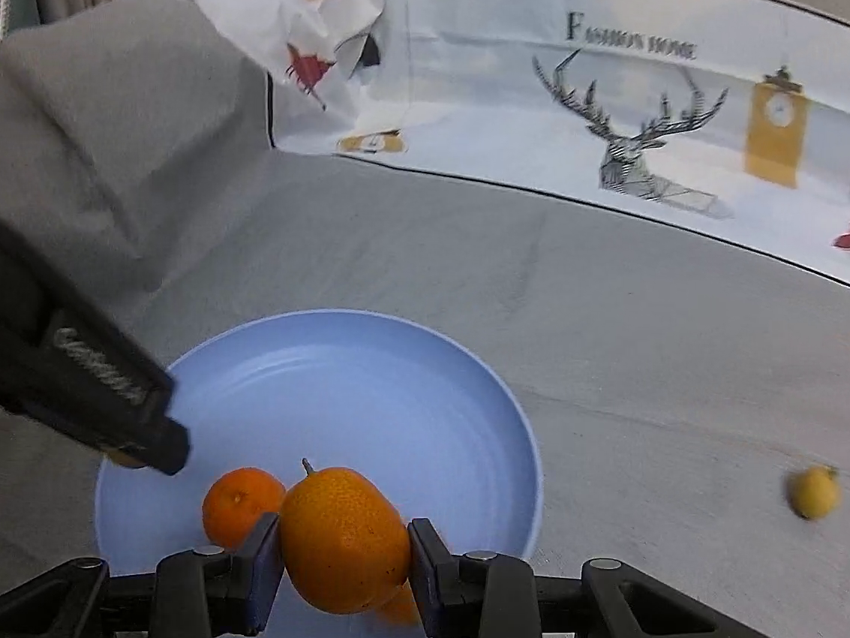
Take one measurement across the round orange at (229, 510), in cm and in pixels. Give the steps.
Real size ≈ 3.7 cm
Edges: (205, 532), (271, 475)
Apparent size = √((271 − 205)² + (532 − 475)²) = 87 px
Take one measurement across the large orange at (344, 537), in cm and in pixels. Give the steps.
Real size ≈ 3.4 cm
Edges: (344, 468), (344, 613)
Apparent size = 613 − 468 = 145 px
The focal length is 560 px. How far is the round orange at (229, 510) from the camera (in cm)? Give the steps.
Depth = focal length × real size / apparent size = 560 × 3.7 / 87 = 23.8 cm
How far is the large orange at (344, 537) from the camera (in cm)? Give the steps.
Depth = focal length × real size / apparent size = 560 × 3.4 / 145 = 13.1 cm
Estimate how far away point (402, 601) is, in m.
0.20
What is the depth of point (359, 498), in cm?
12.8
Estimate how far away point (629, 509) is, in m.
0.23
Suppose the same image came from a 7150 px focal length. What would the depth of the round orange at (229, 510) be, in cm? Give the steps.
Depth = focal length × real size / apparent size = 7150 × 3.7 / 87 = 304.1 cm
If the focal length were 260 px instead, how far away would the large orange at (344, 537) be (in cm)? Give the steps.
Depth = focal length × real size / apparent size = 260 × 3.4 / 145 = 6.1 cm
